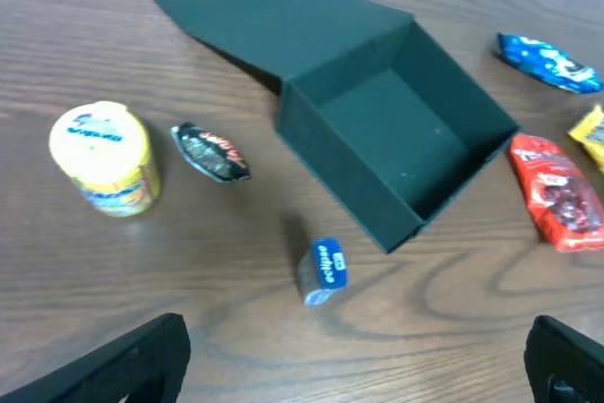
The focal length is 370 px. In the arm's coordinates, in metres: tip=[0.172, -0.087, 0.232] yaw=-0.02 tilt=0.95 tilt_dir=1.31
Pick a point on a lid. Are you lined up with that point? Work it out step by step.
Lid: pixel (98, 140)
Where the gripper would land if it went straight down: (256, 367)
Gap right in the picture: about -0.128 m
Gap up in the picture: about 0.131 m
Picture right, in the arm's axes = (cos(yaw), sin(yaw)) = (cos(-0.02), sin(-0.02)) = (1.000, -0.020)
Picture up, in the arm's axes = (-sin(yaw), cos(yaw)) = (0.020, 1.000)
Move = gap right * picture right + gap up * picture up = -0.128 * (1.000, -0.020) + 0.131 * (0.020, 1.000) = (-0.125, 0.134) m
Goal = tip + move = (0.172, -0.087) + (-0.125, 0.134) = (0.047, 0.047) m
Length of the move = sqrt((-0.125)^2 + 0.134^2) = 0.183 m
Lined up (within 0.02 m)? 0.183 >= 0.02, so no
